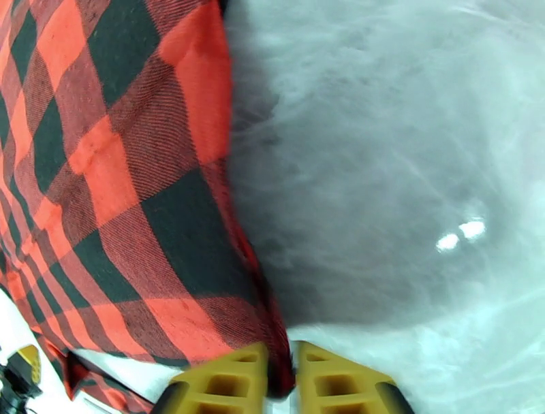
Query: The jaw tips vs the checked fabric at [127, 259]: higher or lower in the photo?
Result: Lower.
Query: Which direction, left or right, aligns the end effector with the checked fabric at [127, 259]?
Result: Left.
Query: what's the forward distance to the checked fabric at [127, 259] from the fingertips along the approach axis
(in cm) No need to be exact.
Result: Around 3 centimeters.
